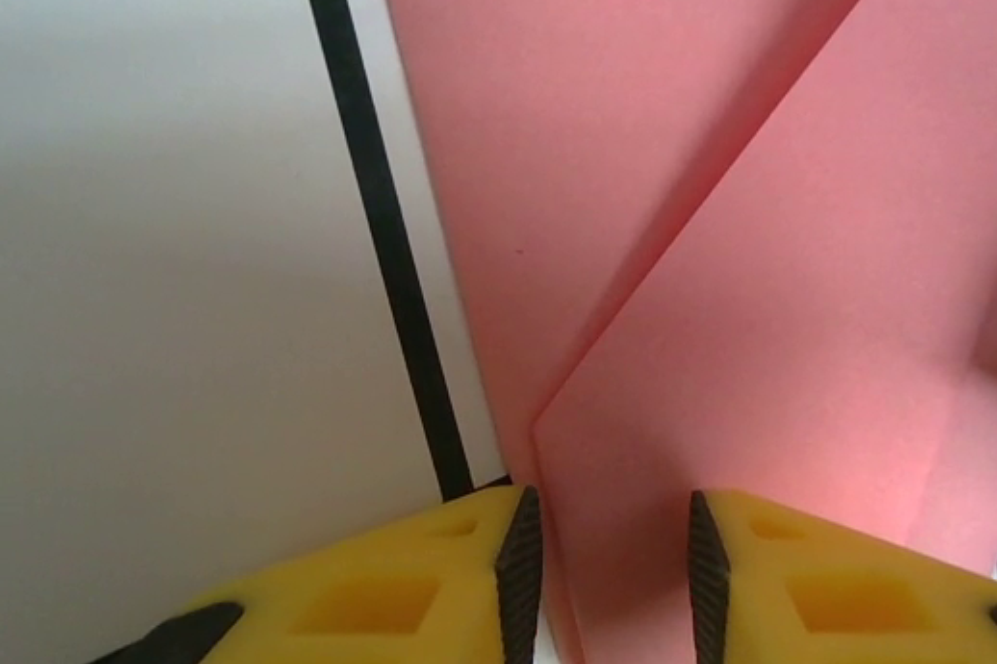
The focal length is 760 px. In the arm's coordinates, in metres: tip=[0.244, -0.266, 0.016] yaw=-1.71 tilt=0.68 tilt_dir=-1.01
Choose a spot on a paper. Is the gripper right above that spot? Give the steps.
Paper: pixel (790, 97)
Where the gripper would land: (607, 516)
Error right in the image ~ 0.026 m
Error up in the image ~ 0.054 m
Image right, in the arm's axes = (cos(yaw), sin(yaw)) = (cos(-1.71), sin(-1.71)) = (-0.139, -0.990)
Image up, in the arm's axes = (-sin(yaw), cos(yaw)) = (0.990, -0.139)
Move = error right * image right + error up * image up = 0.026 * (-0.139, -0.990) + 0.054 * (0.990, -0.139) = (0.050, -0.033) m
Goal = tip + move = (0.244, -0.266) + (0.050, -0.033) = (0.294, -0.299) m
Distance to move = sqrt(0.050**2 + (-0.033)**2) = 0.060 m
Lined up (within 0.02 m)? 0.060 >= 0.02, so no
